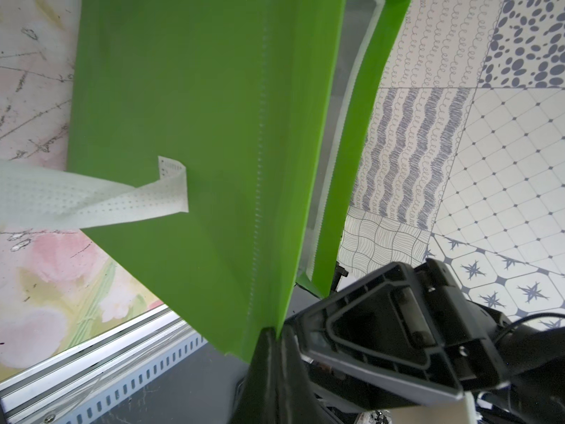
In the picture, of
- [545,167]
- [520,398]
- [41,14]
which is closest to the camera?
[520,398]

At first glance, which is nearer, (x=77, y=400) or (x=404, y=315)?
(x=404, y=315)

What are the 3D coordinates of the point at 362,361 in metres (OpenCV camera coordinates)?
(0.037, 0.066, 0.114)

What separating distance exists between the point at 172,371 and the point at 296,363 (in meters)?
0.462

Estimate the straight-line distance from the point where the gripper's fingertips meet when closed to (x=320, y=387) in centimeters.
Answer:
6.4

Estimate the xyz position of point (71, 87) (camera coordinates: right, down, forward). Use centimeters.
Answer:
(-20.5, -11.4, 22.1)

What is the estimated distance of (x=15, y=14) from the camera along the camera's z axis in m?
0.183

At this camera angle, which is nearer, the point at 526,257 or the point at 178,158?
the point at 178,158

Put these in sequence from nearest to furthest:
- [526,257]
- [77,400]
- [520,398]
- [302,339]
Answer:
[302,339] → [520,398] → [77,400] → [526,257]

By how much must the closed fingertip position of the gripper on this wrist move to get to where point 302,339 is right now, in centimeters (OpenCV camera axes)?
(1.1, 0.4, 0.9)

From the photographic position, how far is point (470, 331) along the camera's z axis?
0.424 ft

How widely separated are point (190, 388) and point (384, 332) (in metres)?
0.492

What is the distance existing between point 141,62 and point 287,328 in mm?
143

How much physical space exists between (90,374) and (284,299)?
0.388 metres

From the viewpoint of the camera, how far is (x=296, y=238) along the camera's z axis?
0.258 feet

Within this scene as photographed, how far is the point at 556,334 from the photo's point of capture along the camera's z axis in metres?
0.158

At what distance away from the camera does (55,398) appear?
0.954 ft

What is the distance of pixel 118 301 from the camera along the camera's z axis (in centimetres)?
31.9

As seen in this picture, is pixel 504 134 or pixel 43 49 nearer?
pixel 43 49

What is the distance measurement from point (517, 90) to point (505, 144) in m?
0.108

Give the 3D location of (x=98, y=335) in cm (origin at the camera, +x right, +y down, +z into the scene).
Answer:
(-24.5, 15.3, 31.1)

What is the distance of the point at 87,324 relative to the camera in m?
0.296

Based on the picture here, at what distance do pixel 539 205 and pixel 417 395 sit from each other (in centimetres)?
66.3

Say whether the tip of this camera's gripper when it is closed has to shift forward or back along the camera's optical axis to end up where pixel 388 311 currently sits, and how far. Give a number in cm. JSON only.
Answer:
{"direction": "forward", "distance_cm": 4.1}

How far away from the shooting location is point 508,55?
53.0 centimetres

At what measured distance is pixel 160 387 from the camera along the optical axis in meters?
0.413

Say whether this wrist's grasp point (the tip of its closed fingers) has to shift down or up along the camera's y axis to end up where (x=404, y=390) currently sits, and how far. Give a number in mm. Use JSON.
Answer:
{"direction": "down", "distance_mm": 31}
